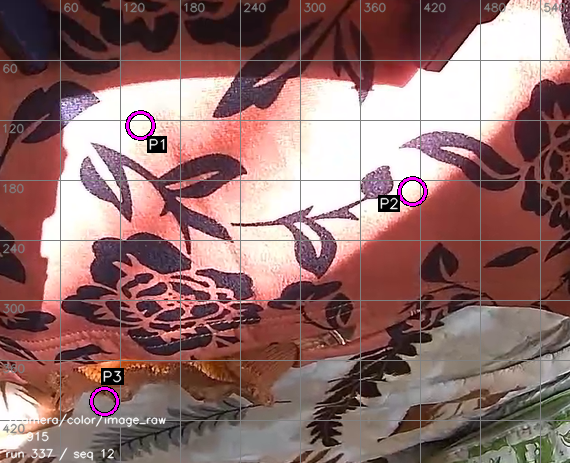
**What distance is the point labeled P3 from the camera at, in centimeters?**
~27 cm

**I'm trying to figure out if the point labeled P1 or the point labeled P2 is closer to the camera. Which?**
The point labeled P1

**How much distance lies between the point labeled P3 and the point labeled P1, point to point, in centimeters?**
~25 cm

